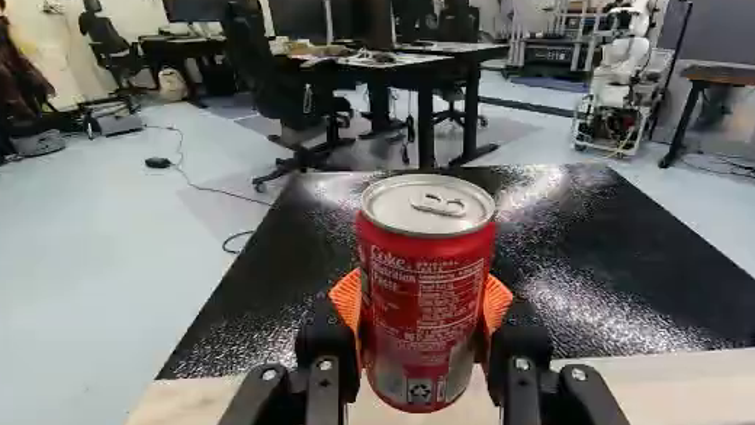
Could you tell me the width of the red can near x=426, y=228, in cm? Around 5.1 cm across.
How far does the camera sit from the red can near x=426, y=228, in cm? Approximately 12.9 cm.
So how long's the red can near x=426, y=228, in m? It's about 0.115 m long.
